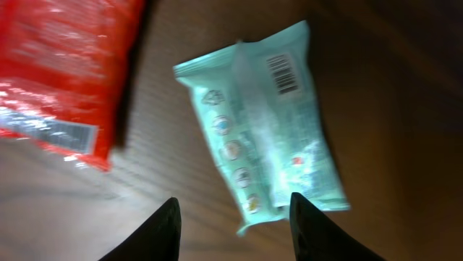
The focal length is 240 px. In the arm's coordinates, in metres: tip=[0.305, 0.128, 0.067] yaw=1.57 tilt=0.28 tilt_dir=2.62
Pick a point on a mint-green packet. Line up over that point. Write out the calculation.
Mint-green packet: pixel (248, 83)
Going straight down, the gripper lands at: (217, 167)
Gap right in the image: about 0.019 m
Gap up in the image: about 0.053 m
Image right, in the arm's axes = (cos(yaw), sin(yaw)) = (cos(1.57), sin(1.57)) = (0.001, 1.000)
Image up, in the arm's axes = (-sin(yaw), cos(yaw)) = (-1.000, 0.001)
Move = gap right * image right + gap up * image up = 0.019 * (0.001, 1.000) + 0.053 * (-1.000, 0.001) = (-0.053, 0.019) m
New position = tip + move = (0.305, 0.128) + (-0.053, 0.019) = (0.252, 0.147) m
Distance to move = sqrt((-0.053)^2 + 0.019^2) = 0.056 m
Lined up before moving (within 0.02 m)? 0.056 >= 0.02, so no
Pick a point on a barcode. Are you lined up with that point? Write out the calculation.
Barcode: pixel (278, 62)
Going straight down, the gripper lands at: (217, 167)
Gap right in the image: about 0.037 m
Gap up in the image: about 0.065 m
Image right, in the arm's axes = (cos(yaw), sin(yaw)) = (cos(1.57), sin(1.57)) = (0.001, 1.000)
Image up, in the arm's axes = (-sin(yaw), cos(yaw)) = (-1.000, 0.001)
Move = gap right * image right + gap up * image up = 0.037 * (0.001, 1.000) + 0.065 * (-1.000, 0.001) = (-0.065, 0.037) m
New position = tip + move = (0.305, 0.128) + (-0.065, 0.037) = (0.240, 0.165) m
Distance to move = sqrt((-0.065)^2 + 0.037^2) = 0.075 m
Lined up (within 0.02 m)? 0.075 >= 0.02, so no
